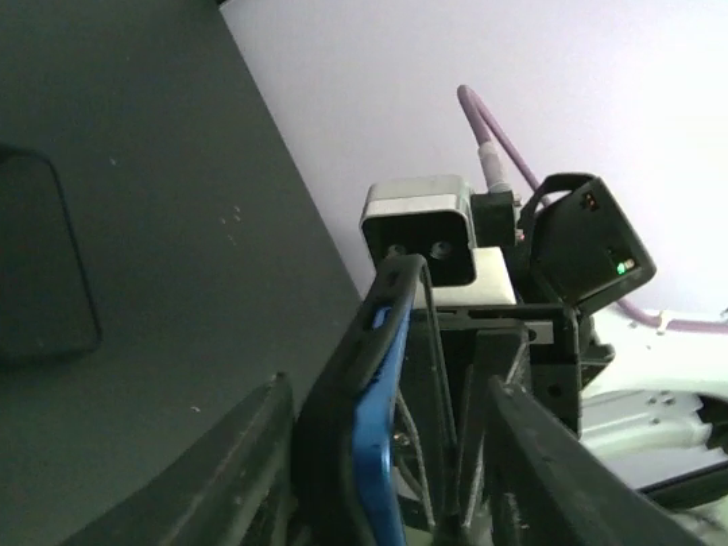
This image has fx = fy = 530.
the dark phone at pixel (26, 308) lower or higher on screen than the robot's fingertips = Higher
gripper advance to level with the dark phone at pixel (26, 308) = 18.7cm
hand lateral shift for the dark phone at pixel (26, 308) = Left by 21.8cm
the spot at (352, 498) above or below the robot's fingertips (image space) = Below
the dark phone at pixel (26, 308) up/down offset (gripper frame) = Down by 10.7cm
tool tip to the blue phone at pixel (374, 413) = 0.6cm
